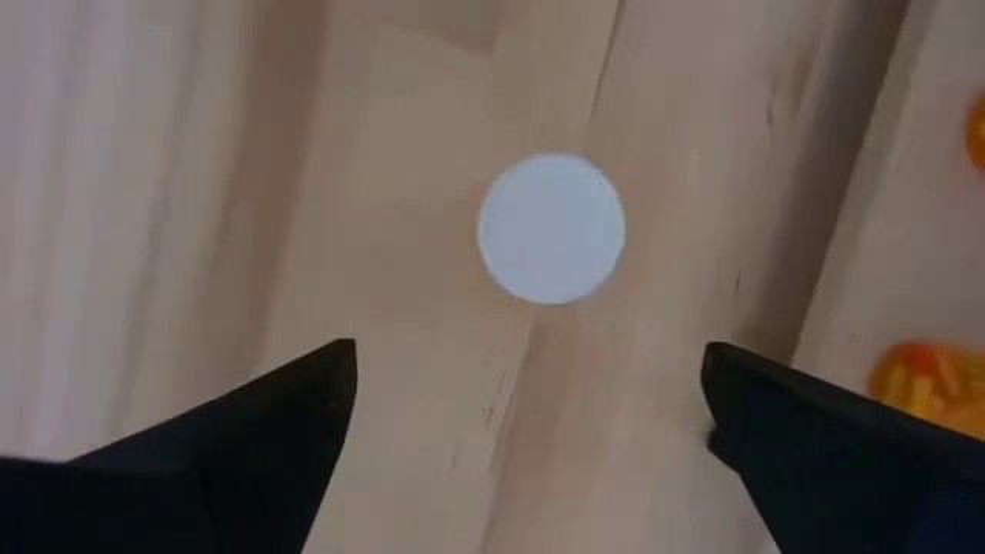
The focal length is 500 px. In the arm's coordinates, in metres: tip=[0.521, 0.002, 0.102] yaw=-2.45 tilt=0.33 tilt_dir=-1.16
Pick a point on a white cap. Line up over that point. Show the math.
White cap: pixel (550, 228)
Spot straight below the gripper: (497, 317)
Gap right in the image: about 0.009 m
Gap up in the image: about 0.033 m
Image right, in the arm's axes = (cos(yaw), sin(yaw)) = (cos(-2.45), sin(-2.45)) = (-0.770, -0.638)
Image up, in the arm's axes = (-sin(yaw), cos(yaw)) = (0.638, -0.770)
Move = gap right * image right + gap up * image up = 0.009 * (-0.770, -0.638) + 0.033 * (0.638, -0.770) = (0.014, -0.031) m
New position = tip + move = (0.521, 0.002) + (0.014, -0.031) = (0.535, -0.029) m
Distance to move = sqrt(0.014^2 + (-0.031)^2) = 0.034 m
Lined up to begin with (within 0.02 m)? 0.034 >= 0.02, so no
